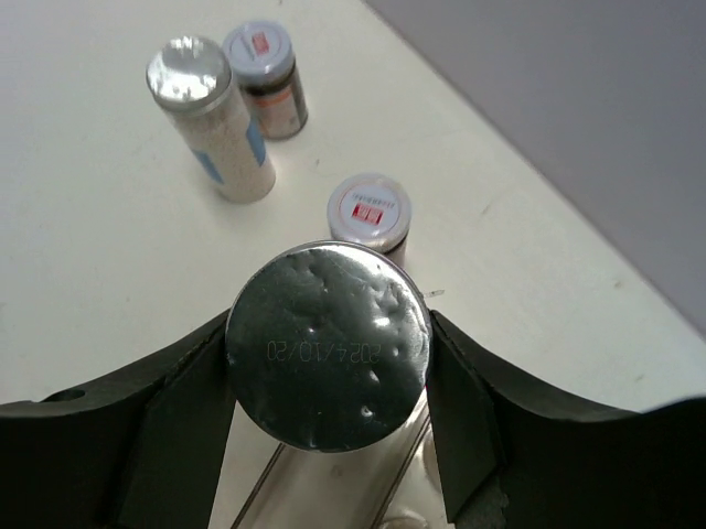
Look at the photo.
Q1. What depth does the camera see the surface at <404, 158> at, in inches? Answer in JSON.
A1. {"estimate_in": 17.2}

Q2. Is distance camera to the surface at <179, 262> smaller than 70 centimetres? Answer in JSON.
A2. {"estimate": true}

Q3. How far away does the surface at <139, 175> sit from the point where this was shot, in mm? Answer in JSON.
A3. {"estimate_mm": 448}

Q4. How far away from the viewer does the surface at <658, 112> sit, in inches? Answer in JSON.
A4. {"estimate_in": 11.4}

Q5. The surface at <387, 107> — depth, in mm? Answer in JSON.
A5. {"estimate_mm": 458}

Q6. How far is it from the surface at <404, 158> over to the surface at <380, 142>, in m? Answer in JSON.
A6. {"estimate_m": 0.031}

